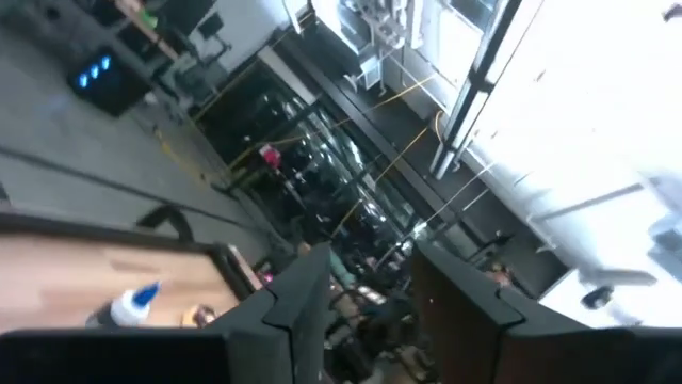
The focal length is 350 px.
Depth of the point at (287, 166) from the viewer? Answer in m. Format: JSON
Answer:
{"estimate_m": 5.183}
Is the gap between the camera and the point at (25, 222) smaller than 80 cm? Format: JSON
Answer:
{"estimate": true}
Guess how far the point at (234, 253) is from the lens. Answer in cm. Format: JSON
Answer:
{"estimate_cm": 88.6}
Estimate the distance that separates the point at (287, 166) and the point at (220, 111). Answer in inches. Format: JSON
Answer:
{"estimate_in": 60.3}
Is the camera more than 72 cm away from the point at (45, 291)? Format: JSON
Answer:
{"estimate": false}
